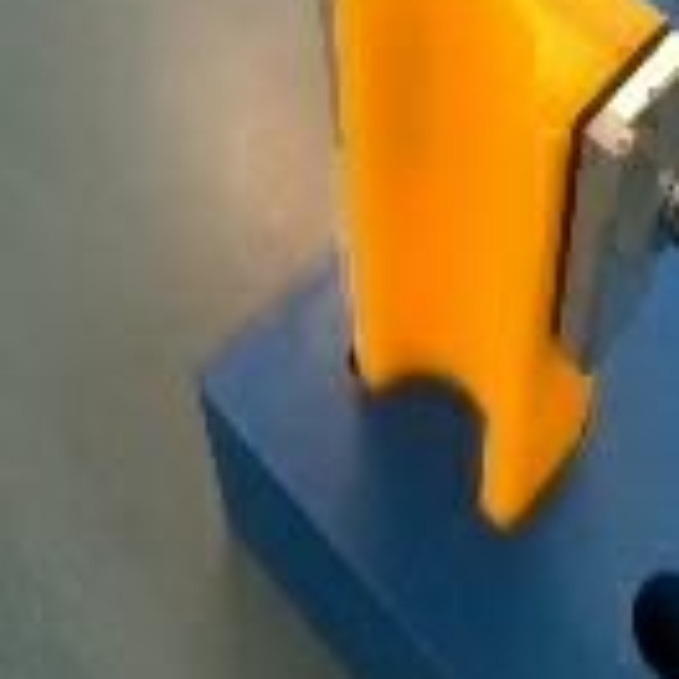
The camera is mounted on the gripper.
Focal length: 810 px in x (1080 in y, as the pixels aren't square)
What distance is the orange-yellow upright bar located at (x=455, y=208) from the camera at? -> 151 millimetres.
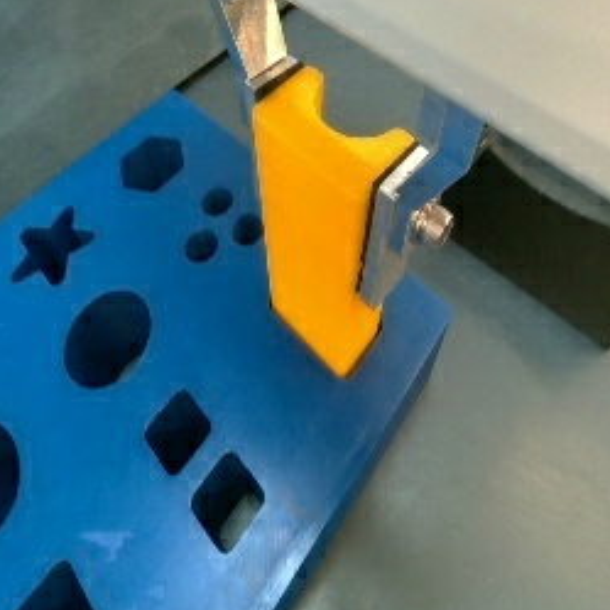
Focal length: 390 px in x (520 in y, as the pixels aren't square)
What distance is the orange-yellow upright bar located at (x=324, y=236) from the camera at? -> 128 millimetres.
